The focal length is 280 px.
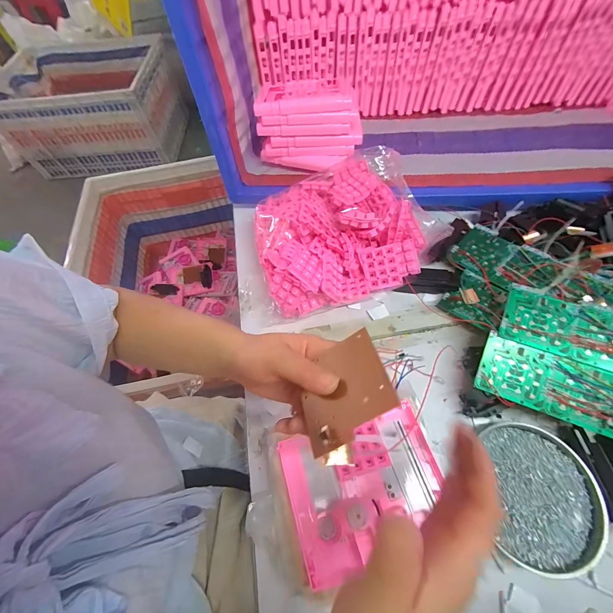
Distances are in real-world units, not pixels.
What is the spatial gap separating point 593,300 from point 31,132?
7.635 feet

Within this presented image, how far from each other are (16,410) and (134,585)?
6.28 inches

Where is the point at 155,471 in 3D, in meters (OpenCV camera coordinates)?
(-0.144, 0.158, 0.270)

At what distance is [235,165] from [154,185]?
77.2 centimetres

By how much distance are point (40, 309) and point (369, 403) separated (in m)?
0.27

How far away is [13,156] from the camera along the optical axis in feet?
5.72

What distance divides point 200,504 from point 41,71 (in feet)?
8.64

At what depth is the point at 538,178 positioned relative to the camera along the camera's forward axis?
18.88 inches

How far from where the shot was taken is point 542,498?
306 mm

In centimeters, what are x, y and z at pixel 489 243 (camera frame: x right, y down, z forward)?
(27.9, -9.6, 42.9)

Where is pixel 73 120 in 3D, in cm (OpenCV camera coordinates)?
(-122.4, -97.7, 147.9)

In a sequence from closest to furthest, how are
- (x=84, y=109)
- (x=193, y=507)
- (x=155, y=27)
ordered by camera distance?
(x=193, y=507)
(x=84, y=109)
(x=155, y=27)

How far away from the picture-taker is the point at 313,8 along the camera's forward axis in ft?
1.68

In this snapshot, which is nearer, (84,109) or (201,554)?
(201,554)

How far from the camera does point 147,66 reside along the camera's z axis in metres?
1.63

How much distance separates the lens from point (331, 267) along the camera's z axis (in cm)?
39.7

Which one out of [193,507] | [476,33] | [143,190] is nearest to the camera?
[193,507]

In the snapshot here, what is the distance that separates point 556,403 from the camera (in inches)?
12.54

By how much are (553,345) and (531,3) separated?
595 millimetres

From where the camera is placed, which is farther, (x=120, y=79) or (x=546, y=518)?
(x=120, y=79)

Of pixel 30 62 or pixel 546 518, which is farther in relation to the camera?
pixel 30 62

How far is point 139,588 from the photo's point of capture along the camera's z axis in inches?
8.57

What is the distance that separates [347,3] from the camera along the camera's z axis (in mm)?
505
